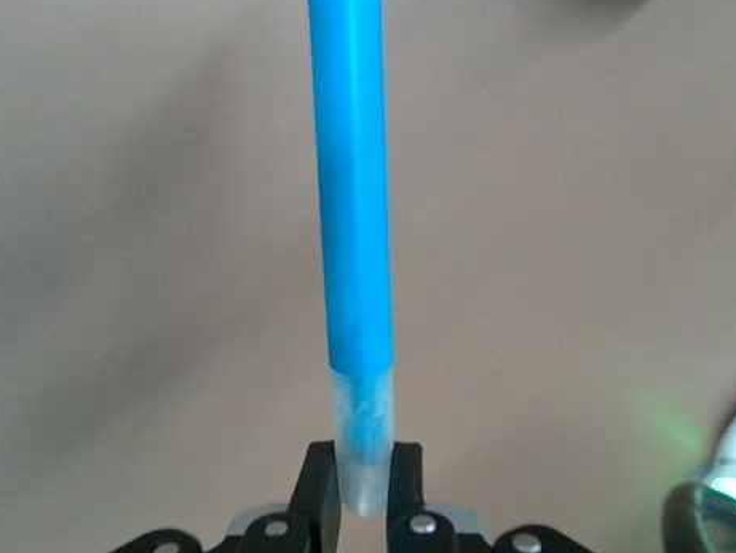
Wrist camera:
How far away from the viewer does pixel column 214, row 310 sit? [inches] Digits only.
13.8
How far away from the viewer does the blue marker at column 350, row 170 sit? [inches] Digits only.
4.9
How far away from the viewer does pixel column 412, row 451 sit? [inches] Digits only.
6.1
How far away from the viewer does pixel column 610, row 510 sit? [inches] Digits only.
21.7
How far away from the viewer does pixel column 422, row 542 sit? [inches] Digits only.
4.5
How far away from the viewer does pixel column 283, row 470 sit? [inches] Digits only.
16.4
